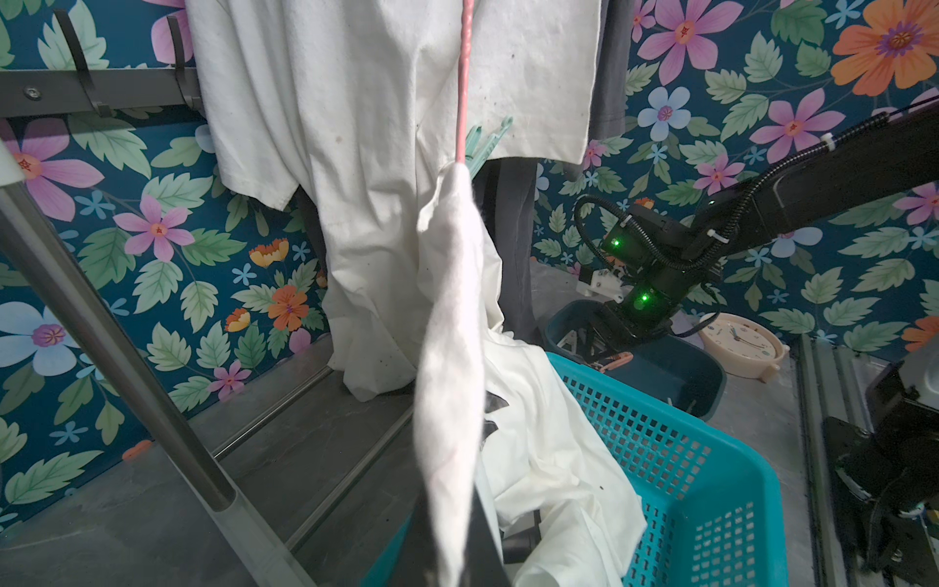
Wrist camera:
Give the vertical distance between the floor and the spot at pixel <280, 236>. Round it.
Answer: 0.19 m
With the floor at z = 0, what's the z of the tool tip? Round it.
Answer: 0.32 m
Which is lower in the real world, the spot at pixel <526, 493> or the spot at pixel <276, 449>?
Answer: the spot at pixel <276, 449>
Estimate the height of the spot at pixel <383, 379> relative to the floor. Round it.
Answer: 0.05 m
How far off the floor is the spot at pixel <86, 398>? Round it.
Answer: 0.09 m
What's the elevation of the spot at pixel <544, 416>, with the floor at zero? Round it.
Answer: 0.08 m
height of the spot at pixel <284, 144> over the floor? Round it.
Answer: 0.33 m
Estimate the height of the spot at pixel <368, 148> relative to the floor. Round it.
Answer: 0.34 m
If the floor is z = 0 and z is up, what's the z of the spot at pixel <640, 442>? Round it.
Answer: 0.06 m
